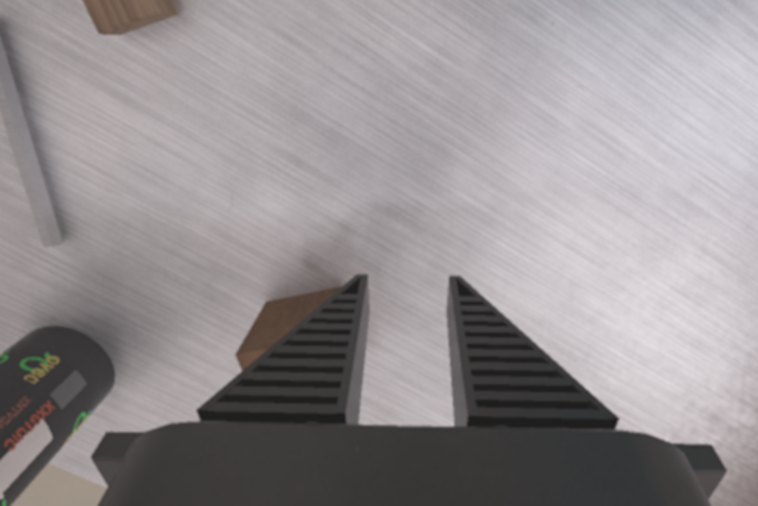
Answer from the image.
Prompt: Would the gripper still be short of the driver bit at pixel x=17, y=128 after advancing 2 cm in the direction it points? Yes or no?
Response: Yes

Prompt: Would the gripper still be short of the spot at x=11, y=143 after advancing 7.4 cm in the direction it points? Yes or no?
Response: No

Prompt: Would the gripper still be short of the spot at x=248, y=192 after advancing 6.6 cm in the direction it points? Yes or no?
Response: No

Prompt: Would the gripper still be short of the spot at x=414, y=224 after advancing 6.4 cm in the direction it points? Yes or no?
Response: No

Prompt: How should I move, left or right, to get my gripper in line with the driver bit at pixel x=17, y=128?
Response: left

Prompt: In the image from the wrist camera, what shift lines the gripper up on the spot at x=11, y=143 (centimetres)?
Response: 13.9 left / 3.0 up

